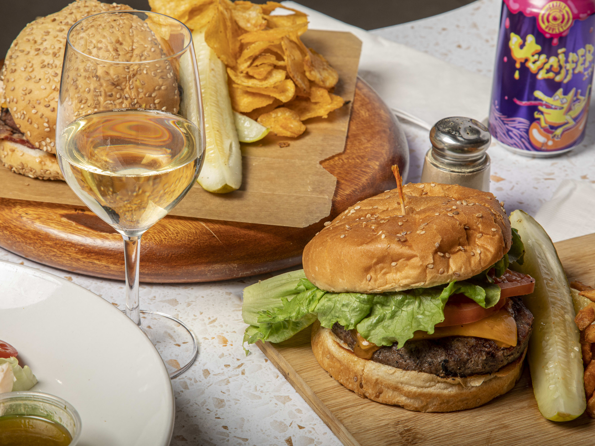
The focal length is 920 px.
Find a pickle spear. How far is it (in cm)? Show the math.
Location: (550, 326)
Endpoints: (532, 217), (566, 419)
Span in pixels = sqrt((566 - 532)^2 + (419 - 217)^2) = 205 px
Physical span: about 11.7 cm
Depth = focal length * physical span / span in pixels = 920 * 11.7 / 205 = 52.5 cm
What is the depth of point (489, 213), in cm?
51.6
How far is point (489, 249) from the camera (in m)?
0.494
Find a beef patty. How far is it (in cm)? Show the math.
Location: (453, 349)
Endpoints: (350, 347), (528, 340)
Span in pixels = sqrt((528 - 350)^2 + (347 - 340)^2) = 178 px
Physical span: about 9.7 cm
Depth = focal length * physical span / span in pixels = 920 * 9.7 / 178 = 50.1 cm
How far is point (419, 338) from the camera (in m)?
0.501
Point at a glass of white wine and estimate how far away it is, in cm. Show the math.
Location: (133, 138)
Endpoints: (118, 14), (171, 376)
Span in pixels = sqrt((171 - 118)^2 + (376 - 14)^2) = 366 px
Physical span: about 18.8 cm
Depth = focal length * physical span / span in pixels = 920 * 18.8 / 366 = 47.3 cm
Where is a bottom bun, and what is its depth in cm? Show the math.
Location: (408, 381)
Endpoints: (317, 360), (508, 390)
Span in pixels = sqrt((508 - 317)^2 + (390 - 360)^2) = 193 px
Physical span: about 10.6 cm
Depth = focal length * physical span / span in pixels = 920 * 10.6 / 193 = 50.5 cm
